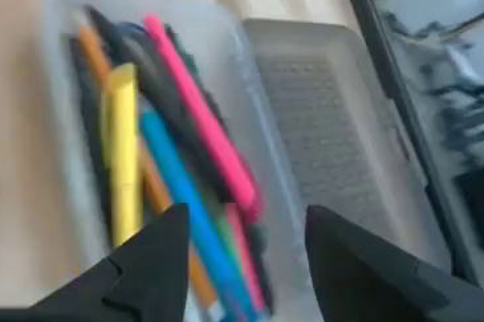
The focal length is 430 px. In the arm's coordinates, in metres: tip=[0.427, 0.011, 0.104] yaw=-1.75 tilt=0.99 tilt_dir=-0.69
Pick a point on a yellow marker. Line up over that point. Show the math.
Yellow marker: at (121, 145)
Where the gripper would land: (70, 282)
Offset right in the image ≈ 0.004 m
Offset up in the image ≈ 0.060 m
Image right, in the arm's axes = (cos(yaw), sin(yaw)) = (cos(-1.75), sin(-1.75)) = (-0.178, -0.984)
Image up, in the arm's axes = (-sin(yaw), cos(yaw)) = (0.984, -0.178)
Move = offset right * image right + offset up * image up = 0.004 * (-0.178, -0.984) + 0.060 * (0.984, -0.178) = (0.058, -0.015) m
Target = tip + move = (0.427, 0.011) + (0.058, -0.015) = (0.485, -0.004) m
Distance to move = sqrt(0.058^2 + (-0.015)^2) = 0.060 m
Lined up before the move (within 0.02 m)? 0.060 >= 0.02, so no
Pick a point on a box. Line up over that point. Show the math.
Box: at (62, 4)
Where the gripper would land: (70, 282)
Offset right in the image ≈ -0.028 m
Offset up in the image ≈ 0.155 m
Image right, in the arm's axes = (cos(yaw), sin(yaw)) = (cos(-1.75), sin(-1.75)) = (-0.178, -0.984)
Image up, in the arm's axes = (-sin(yaw), cos(yaw)) = (0.984, -0.178)
Move = offset right * image right + offset up * image up = -0.028 * (-0.178, -0.984) + 0.155 * (0.984, -0.178) = (0.158, 0.000) m
Target = tip + move = (0.427, 0.011) + (0.158, 0.000) = (0.585, 0.011) m
Distance to move = sqrt(0.158^2 + 0.000^2) = 0.158 m
Lined up before the move (within 0.02 m)? 0.158 >= 0.02, so no
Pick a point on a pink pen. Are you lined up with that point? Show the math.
Pink pen: at (204, 119)
Where the gripper would land: (70, 282)
Offset right in the image ≈ 0.054 m
Offset up in the image ≈ 0.092 m
Image right, in the arm's axes = (cos(yaw), sin(yaw)) = (cos(-1.75), sin(-1.75)) = (-0.178, -0.984)
Image up, in the arm's axes = (-sin(yaw), cos(yaw)) = (0.984, -0.178)
Move = offset right * image right + offset up * image up = 0.054 * (-0.178, -0.984) + 0.092 * (0.984, -0.178) = (0.081, -0.070) m
Target = tip + move = (0.427, 0.011) + (0.081, -0.070) = (0.508, -0.059) m
Distance to move = sqrt(0.081^2 + (-0.070)^2) = 0.107 m
Lined up (within 0.02 m)? 0.107 >= 0.02, so no
